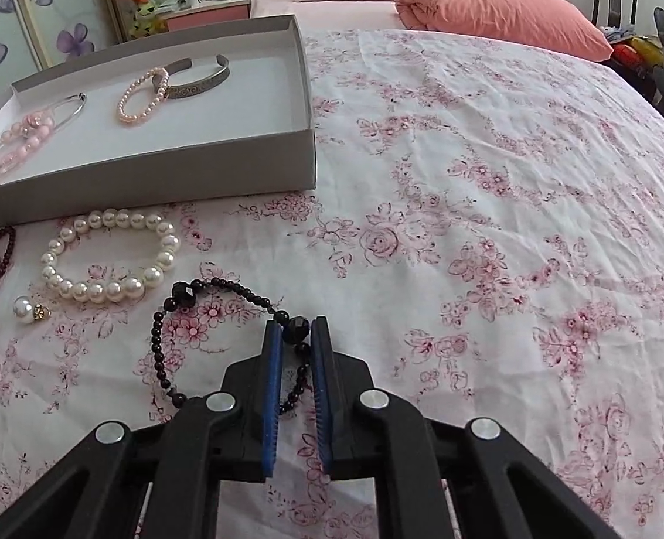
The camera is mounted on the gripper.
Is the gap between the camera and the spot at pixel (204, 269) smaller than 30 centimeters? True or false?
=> true
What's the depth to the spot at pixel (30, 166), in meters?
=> I'd estimate 0.195 meters.
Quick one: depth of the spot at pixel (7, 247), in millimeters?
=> Roughly 152 millimeters from the viewpoint.
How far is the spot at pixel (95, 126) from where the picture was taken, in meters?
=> Approximately 0.218 meters.
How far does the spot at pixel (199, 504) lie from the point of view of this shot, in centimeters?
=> I'd say 4.7 centimeters.
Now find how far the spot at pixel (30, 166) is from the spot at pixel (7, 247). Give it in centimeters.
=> Roughly 8.6 centimeters in a straight line.
